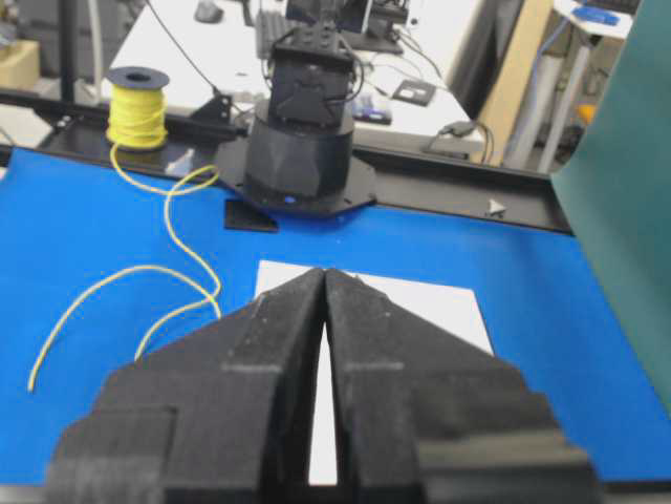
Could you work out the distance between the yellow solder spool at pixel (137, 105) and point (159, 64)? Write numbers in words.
Thirty-nine centimetres.

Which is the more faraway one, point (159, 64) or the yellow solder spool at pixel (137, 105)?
Point (159, 64).

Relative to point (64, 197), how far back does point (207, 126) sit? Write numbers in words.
Twenty centimetres.

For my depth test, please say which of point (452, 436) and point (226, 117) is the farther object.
Point (226, 117).

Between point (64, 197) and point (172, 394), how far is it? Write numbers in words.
Seventy-two centimetres.

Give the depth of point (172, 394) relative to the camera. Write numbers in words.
Eight centimetres.

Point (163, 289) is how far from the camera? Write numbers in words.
Sixty-three centimetres.

